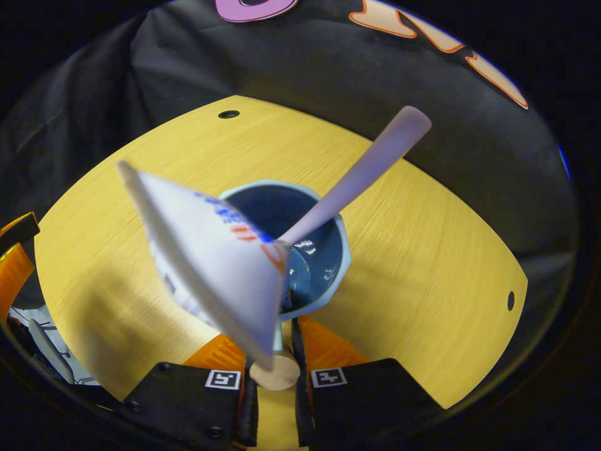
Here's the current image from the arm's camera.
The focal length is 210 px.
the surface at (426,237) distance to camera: 27 centimeters.
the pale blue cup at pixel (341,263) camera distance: 8 centimeters.
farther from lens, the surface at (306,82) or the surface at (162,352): The surface at (306,82).
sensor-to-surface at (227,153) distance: 33 centimeters.
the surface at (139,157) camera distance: 31 centimeters.
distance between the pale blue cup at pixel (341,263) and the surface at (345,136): 41 centimeters.
